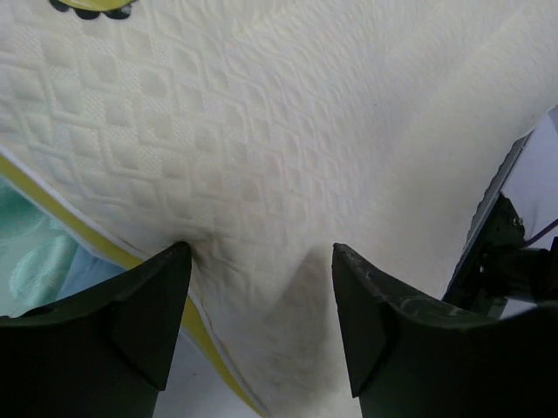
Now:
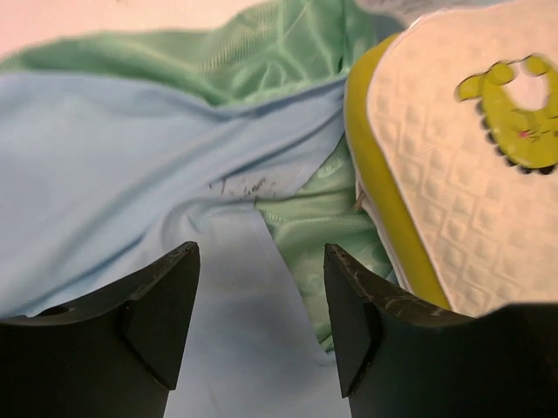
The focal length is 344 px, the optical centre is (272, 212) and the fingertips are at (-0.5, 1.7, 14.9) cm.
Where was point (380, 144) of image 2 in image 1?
out of view
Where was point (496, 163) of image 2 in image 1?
[38, 8]
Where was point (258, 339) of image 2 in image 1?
out of view
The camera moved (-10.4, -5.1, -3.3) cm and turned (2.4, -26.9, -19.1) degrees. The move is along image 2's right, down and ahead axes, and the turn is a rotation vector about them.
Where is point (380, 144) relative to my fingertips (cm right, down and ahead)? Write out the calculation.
In image 1: out of view, so can't triangulate
Depth ~ 18.3 cm
Right of the camera = (x - centre x) * depth / focal length = (380 - 272) * 18.3 / 344 = 5.7 cm
Down from the camera = (y - centre y) * depth / focal length = (144 - 212) * 18.3 / 344 = -3.6 cm
From the fingertips = (right, down, depth) - fingertips = (5.7, -3.6, 18.3) - (-0.5, 1.7, 14.9) = (6.2, -5.3, 3.4) cm
If I closed now, would that point be between the fingertips? no
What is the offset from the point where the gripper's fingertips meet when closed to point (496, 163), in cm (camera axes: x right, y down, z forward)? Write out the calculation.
In image 1: (38, 8)
Lens distortion: small
Corrected for the turn = (38, 8) rotated by (-2.4, 26.9, 19.1) degrees = (289, 21)
Parallax in x = 289 - 496 = -207 px
Pixels from centre = 289 - 272 = 17 px
Depth = (focal length * move right - pixels from centre * move ahead) / parallax = (344 * (-10.4) - 17 * (-3.3)) / (-207) = (-3577.6 - (-56.1)) / (-207) = -3521.5 / (-207) = 17.0 cm
Right of the camera ~ 11.2 cm
Down from the camera ~ -2.5 cm
From the fingertips = (right, down, depth) - fingertips = (11.2, -2.5, 17.0) - (-0.5, 1.7, 14.9) = (11.7, -4.2, 2.1) cm
If I closed now, would that point be between the fingertips? no
